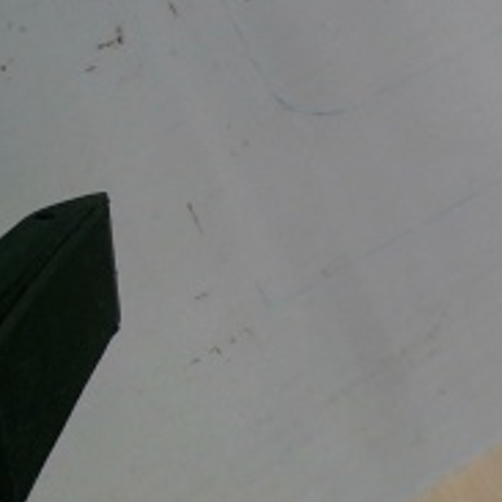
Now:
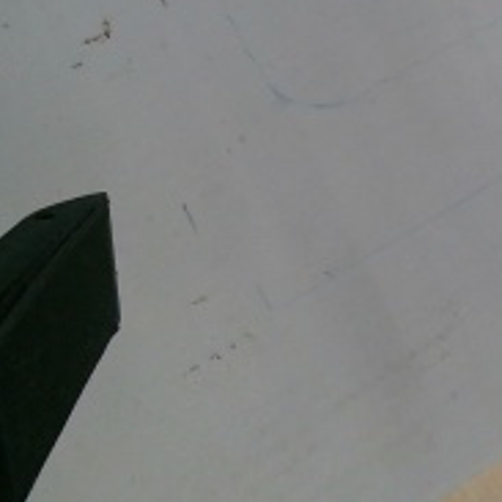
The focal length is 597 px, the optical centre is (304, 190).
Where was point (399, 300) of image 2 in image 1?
[391, 300]
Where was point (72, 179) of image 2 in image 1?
[84, 179]
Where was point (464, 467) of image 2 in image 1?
[450, 461]
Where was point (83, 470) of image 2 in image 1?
[86, 457]
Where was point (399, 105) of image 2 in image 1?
[394, 115]
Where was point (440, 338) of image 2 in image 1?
[429, 337]
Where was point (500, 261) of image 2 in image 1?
[487, 265]
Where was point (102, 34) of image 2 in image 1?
[115, 40]
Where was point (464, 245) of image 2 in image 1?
[454, 249]
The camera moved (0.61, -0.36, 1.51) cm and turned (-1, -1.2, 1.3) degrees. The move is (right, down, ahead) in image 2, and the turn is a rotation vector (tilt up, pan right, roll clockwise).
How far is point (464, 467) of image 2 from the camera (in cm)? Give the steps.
Same point in image 1: (450, 461)
Lens distortion: small
With the camera's turn undone = (450, 461) rotated by (1, 1.2, -1.3) degrees = (468, 446)
Disparity in y = 446 - 467 = -21 px
Pixels from centre = 446 - 190 = 256 px
Depth = (focal length × move down - pixels from centre × move ahead) / disparity = (597 × (-0.36) - 256 × 1.51) / (-21) = (-214.92 - 386.56) / (-21) = -601.48 / (-21) = 28.6 cm
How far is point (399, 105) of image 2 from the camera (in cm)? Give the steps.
Same point in image 1: (394, 115)
Lens distortion: small
With the camera's turn undone = (394, 115) rotated by (1, 1.2, -1.3) degrees = (405, 102)
Disparity in x = 405 - 399 = 6 px, too small to triangulate
Depth ≈ 30.1 cm
